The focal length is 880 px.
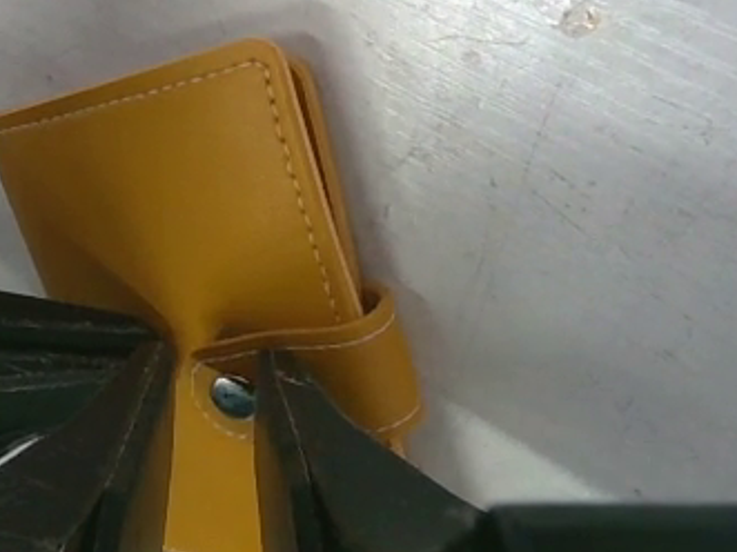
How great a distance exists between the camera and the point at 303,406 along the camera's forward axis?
11.2 centimetres

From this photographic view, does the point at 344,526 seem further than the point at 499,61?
No

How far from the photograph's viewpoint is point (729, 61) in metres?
0.11

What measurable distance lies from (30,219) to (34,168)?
12 mm

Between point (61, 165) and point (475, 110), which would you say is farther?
point (61, 165)

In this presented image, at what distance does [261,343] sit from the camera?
149mm

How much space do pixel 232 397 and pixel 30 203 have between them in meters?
0.06

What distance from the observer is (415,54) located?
132 mm

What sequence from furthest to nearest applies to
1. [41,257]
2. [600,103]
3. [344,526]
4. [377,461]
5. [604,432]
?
[41,257] → [604,432] → [600,103] → [377,461] → [344,526]

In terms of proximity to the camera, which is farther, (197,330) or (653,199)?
(197,330)

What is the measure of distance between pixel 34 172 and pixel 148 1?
0.04 metres

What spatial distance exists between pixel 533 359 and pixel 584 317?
0.01 m

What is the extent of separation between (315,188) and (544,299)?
39 millimetres

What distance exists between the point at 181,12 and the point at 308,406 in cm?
7.6

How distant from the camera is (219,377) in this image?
0.16 m

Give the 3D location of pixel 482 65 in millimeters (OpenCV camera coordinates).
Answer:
(16, -30, 128)

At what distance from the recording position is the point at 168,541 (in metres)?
0.18

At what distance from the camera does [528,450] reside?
0.15 meters

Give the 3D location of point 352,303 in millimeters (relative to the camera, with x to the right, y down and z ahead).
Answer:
(-3, 4, 144)

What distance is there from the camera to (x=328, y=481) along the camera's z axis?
0.09m

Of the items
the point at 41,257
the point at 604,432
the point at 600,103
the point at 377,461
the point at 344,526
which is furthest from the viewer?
the point at 41,257

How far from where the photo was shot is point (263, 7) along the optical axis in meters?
0.14

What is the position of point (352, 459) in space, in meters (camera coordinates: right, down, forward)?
(-0.002, 0.019, 0.094)
